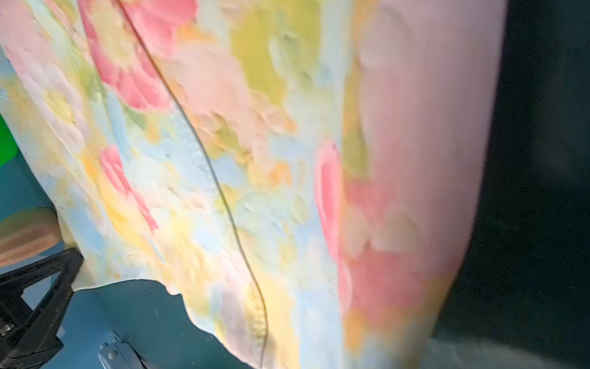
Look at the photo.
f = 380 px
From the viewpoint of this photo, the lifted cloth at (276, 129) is 0.105m away.
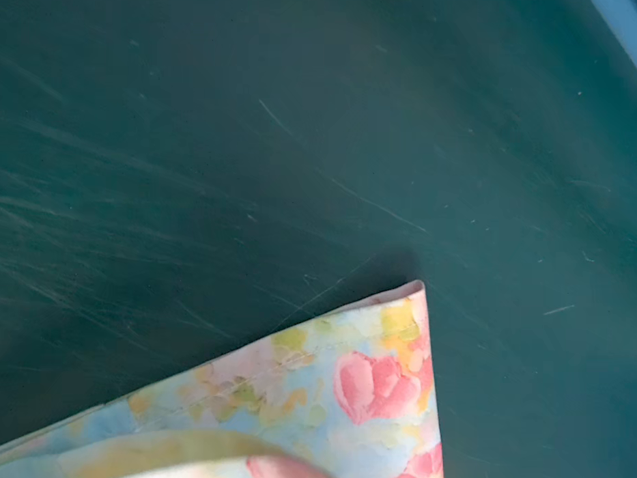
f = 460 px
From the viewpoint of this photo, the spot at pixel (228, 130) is 0.157m away.
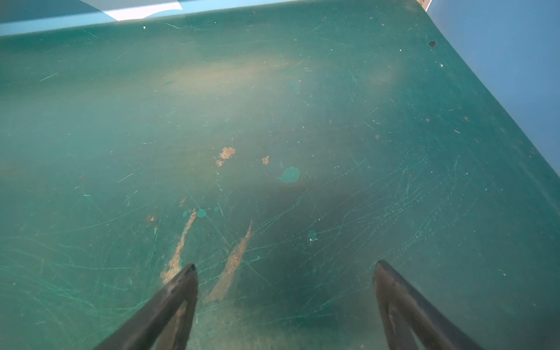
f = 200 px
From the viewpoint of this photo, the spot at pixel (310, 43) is 0.282m away.
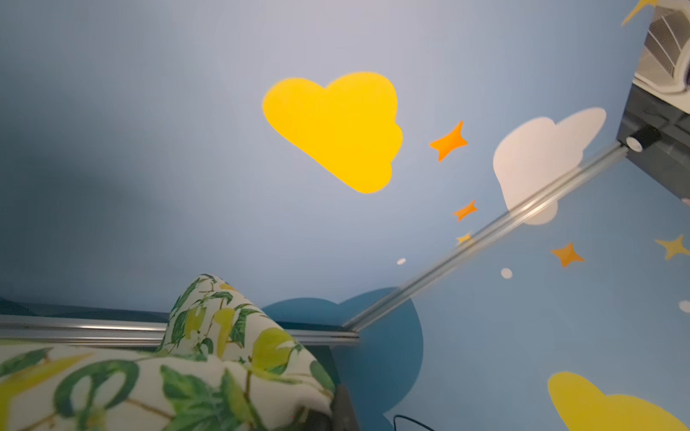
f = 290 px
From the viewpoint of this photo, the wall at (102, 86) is 0.234m away.
